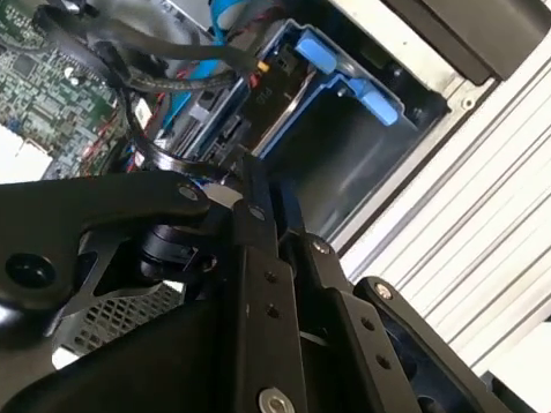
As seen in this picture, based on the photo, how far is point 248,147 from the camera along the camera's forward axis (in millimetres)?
188

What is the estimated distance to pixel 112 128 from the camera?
0.309 metres

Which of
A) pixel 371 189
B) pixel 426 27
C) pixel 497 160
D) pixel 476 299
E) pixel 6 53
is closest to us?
pixel 426 27

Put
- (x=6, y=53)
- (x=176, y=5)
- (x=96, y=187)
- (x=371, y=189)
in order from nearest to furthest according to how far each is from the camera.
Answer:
(x=96, y=187), (x=371, y=189), (x=176, y=5), (x=6, y=53)

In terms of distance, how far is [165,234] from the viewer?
4.16 inches

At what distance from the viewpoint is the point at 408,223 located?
0.370 meters

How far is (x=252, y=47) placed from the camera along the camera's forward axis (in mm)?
179

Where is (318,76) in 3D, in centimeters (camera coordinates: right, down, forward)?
(1.8, -5.6, 19.7)

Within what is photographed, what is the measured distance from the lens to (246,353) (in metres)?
0.072

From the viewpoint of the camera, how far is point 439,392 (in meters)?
0.101

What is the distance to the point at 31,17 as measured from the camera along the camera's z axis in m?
0.282

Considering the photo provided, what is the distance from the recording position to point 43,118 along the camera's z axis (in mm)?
302

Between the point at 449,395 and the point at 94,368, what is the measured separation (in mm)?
73

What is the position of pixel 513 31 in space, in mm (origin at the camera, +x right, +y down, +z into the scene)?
(84, -62, 166)

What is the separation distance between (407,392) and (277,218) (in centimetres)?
6.9

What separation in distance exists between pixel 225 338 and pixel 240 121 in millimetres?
120

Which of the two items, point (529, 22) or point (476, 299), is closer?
point (529, 22)

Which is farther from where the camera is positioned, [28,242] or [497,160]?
[497,160]

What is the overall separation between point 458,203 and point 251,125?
237mm

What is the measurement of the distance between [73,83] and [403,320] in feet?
0.876

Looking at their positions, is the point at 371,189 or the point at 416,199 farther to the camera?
the point at 416,199

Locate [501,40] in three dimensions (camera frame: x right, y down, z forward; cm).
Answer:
(8.0, -5.9, 16.6)

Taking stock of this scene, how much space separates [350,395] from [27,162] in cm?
30.0
